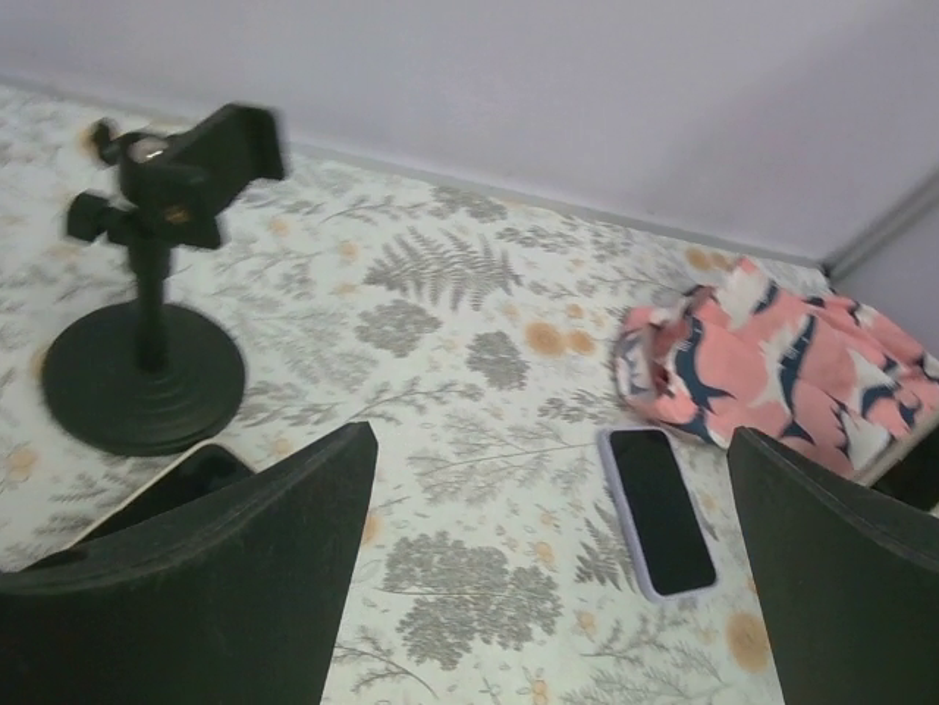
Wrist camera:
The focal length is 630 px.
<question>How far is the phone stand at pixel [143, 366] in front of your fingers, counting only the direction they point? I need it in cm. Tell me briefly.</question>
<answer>16.6cm forward.</answer>
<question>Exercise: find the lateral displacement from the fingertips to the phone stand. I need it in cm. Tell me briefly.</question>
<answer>Around 26.1cm left.</answer>
